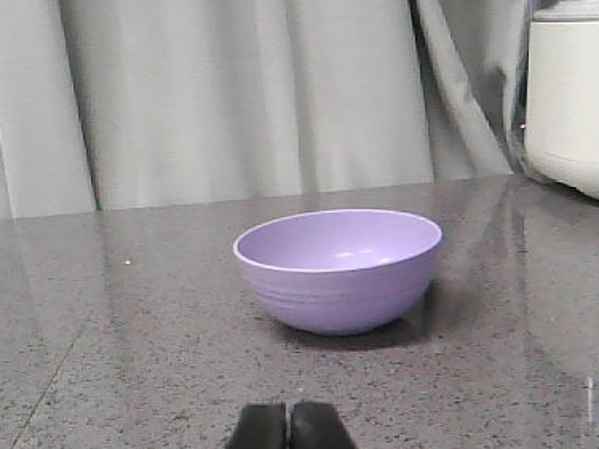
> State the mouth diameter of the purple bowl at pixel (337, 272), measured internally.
0.13 m
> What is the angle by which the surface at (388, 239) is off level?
77 deg
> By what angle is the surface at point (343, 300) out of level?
67 deg
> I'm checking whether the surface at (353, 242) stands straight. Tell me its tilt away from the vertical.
13 deg
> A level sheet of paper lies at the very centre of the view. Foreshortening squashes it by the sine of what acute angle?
15 deg
